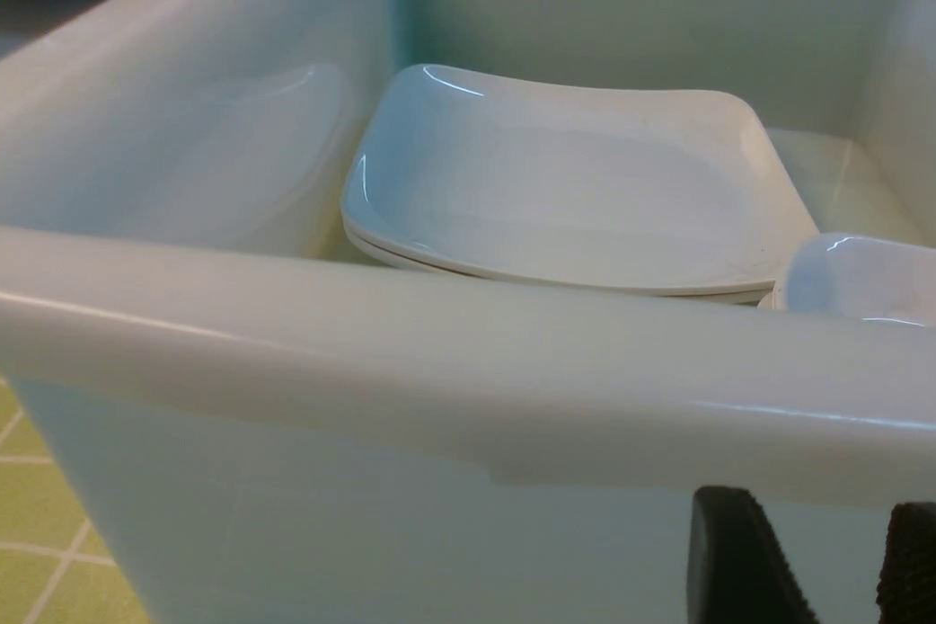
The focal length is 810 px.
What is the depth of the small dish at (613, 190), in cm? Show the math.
True size ~ 24.0 cm
Edges: (355, 162), (802, 204)
Size in the image = sqrt((802 - 355)**2 + (204 - 162)**2) = 449 px
Depth = focal length * true size / size in the image = 810 * 24.0 / 449 = 43.3 cm
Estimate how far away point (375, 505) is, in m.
0.168
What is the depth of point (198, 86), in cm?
27.3
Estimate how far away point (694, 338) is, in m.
0.128
